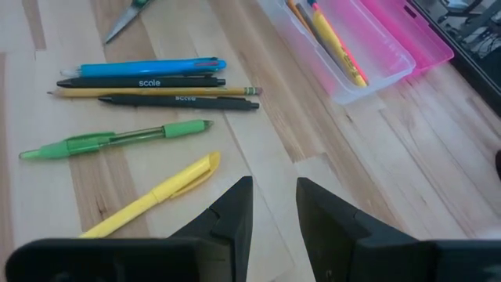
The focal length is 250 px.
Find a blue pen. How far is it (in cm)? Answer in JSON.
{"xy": [189, 66], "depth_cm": 25.3}
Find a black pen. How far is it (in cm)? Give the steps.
Location: (221, 103)
Edge pixels: (98, 98), (258, 104)
Apparent size = √((258 - 98)² + (104 - 98)²) = 160 px
Actual size ≈ 14.5 cm
Distance = focal length × actual size / apparent size = 250 × 14.5 / 160 = 22.7 cm
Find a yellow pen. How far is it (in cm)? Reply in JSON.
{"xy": [199, 171], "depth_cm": 20.6}
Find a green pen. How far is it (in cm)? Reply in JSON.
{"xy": [88, 143], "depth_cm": 19.0}
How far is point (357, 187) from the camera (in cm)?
25.8
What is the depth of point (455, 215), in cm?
28.1
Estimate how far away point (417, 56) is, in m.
0.41
